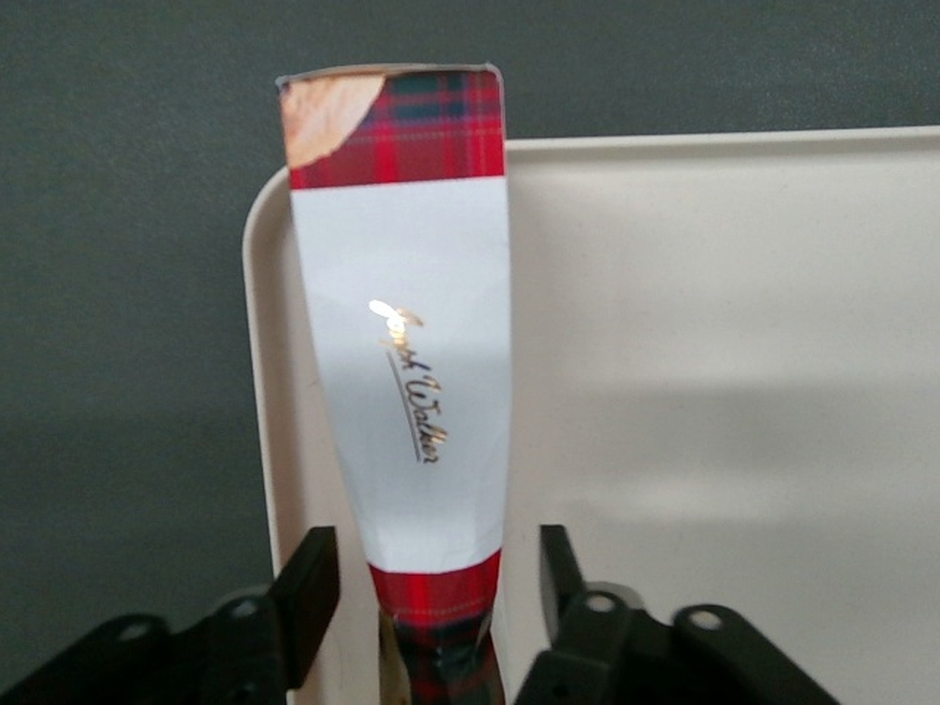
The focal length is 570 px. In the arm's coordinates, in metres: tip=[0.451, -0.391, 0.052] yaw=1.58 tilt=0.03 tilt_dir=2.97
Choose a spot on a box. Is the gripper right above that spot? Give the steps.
Box: pixel (406, 367)
Going straight down, the gripper lands at: (432, 542)
Error right in the image ≈ 0.000 m
Error up in the image ≈ 0.057 m
Image right, in the arm's axes = (cos(yaw), sin(yaw)) = (cos(1.58), sin(1.58)) = (-0.009, 1.000)
Image up, in the arm's axes = (-sin(yaw), cos(yaw)) = (-1.000, -0.009)
Move = error right × image right + error up × image up = 0.000 × (-0.009, 1.000) + 0.057 × (-1.000, -0.009) = (-0.057, -0.001) m
Target = tip + move = (0.451, -0.391) + (-0.057, -0.001) = (0.394, -0.392) m
Distance to move = √((-0.057)² + (-0.001)²) = 0.057 m
Lined up (within 0.02 m)? 0.057 ≥ 0.02, so no
